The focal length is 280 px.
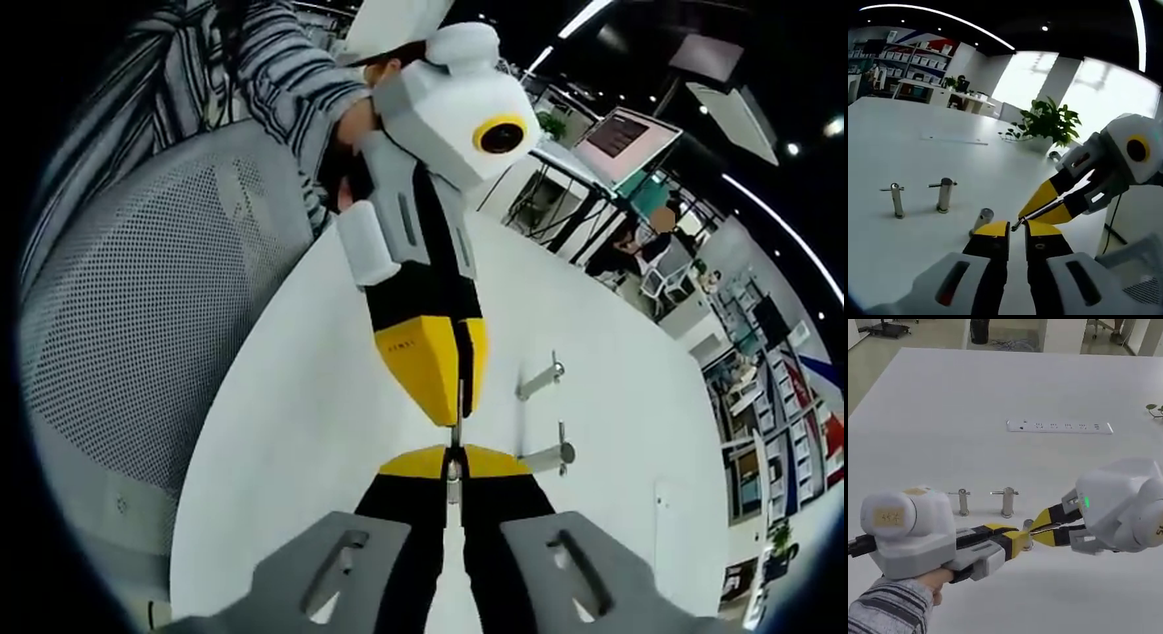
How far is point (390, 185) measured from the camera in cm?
10.4

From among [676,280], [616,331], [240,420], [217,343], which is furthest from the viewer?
[676,280]

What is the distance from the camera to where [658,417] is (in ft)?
1.266

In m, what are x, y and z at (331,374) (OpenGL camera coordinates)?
(-0.091, -0.044, -0.223)

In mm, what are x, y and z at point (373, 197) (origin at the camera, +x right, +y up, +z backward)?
(-25, 49, -99)

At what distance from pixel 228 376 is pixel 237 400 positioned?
0.021 metres

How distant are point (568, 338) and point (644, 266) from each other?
2131 mm

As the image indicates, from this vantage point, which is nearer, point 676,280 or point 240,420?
point 240,420

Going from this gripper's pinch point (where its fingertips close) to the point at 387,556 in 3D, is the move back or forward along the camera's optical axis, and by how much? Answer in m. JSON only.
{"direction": "back", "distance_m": 0.082}

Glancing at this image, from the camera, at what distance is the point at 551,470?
0.248 meters

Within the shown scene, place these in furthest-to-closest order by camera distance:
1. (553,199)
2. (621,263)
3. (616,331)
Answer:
(553,199) > (621,263) > (616,331)

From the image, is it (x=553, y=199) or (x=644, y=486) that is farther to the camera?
(x=553, y=199)

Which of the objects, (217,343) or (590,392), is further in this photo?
(590,392)

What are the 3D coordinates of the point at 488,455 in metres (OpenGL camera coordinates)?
(0.019, -0.052, -0.100)

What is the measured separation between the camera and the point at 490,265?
0.409 metres

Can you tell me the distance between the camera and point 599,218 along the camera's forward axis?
1714mm

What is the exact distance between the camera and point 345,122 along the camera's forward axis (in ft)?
0.368

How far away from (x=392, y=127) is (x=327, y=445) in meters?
0.210

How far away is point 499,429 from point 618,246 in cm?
225.7

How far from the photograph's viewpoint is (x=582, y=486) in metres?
0.248

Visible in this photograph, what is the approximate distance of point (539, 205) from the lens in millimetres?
2268

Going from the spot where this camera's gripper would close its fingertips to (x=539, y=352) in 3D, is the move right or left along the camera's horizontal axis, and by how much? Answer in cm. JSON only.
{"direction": "right", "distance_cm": 12.6}

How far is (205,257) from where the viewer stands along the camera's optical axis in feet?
0.549

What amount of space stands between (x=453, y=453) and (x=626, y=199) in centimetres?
184.2

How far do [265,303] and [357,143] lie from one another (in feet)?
0.727

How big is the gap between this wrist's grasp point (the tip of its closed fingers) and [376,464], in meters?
0.099

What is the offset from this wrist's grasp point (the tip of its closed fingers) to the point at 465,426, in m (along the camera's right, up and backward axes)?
(0.019, -0.033, -0.117)
